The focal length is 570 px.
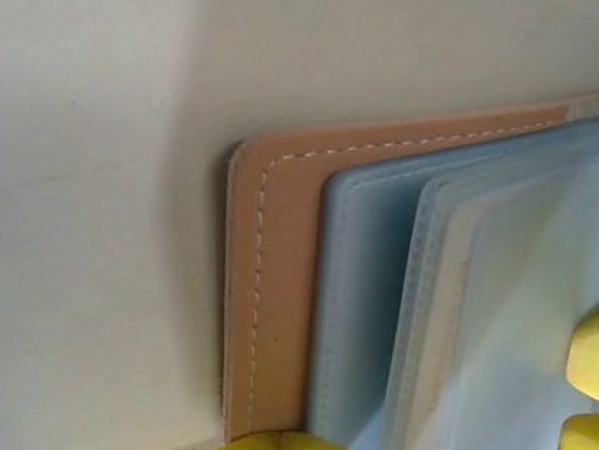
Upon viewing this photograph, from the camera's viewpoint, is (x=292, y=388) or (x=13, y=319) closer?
(x=13, y=319)

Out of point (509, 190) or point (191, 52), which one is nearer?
point (191, 52)

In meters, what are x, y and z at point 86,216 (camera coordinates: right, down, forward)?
(-0.024, -0.001, 0.062)

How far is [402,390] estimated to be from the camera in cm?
9.1

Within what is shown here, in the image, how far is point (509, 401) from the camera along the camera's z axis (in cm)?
11.6

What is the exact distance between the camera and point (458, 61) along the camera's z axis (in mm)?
84

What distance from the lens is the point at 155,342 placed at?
0.242 ft

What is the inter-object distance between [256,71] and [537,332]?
78 millimetres

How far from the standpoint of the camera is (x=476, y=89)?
0.088 meters

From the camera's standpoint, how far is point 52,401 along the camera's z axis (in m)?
0.069

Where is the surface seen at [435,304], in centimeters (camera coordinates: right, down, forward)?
(2.1, 1.2, 8.7)

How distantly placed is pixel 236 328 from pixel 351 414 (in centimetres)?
2.7

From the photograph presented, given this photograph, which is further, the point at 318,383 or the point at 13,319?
the point at 318,383

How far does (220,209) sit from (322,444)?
0.039m

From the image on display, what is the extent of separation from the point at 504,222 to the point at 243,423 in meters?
0.051

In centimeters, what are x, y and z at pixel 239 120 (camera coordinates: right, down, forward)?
(-0.7, -1.3, 6.8)

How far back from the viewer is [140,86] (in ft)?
0.198

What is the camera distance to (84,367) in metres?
0.069

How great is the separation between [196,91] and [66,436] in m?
0.048

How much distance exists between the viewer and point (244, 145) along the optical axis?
0.068m
